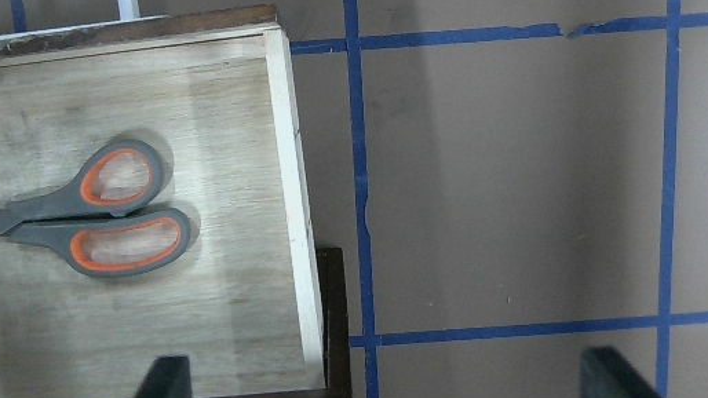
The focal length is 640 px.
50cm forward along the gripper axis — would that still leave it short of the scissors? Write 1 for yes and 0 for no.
0
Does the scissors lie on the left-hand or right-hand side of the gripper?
Left, that's it.
